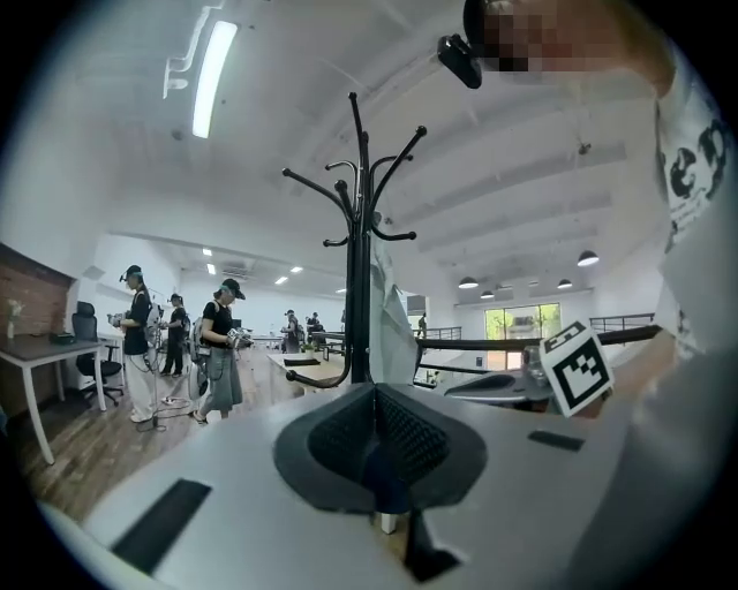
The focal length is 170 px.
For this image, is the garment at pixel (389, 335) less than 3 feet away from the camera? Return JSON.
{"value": true}

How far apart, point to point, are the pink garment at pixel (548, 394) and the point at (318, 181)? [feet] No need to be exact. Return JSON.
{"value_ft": null}

